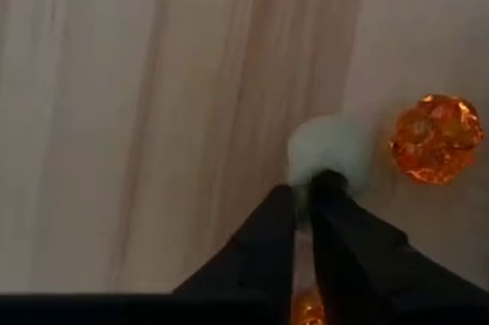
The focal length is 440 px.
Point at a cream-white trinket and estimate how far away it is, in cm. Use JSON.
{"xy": [327, 148], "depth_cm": 10.9}
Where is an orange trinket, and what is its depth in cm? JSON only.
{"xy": [435, 137], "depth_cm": 10.5}
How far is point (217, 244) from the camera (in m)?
0.116
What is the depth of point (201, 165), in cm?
11.4
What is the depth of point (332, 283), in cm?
8.8
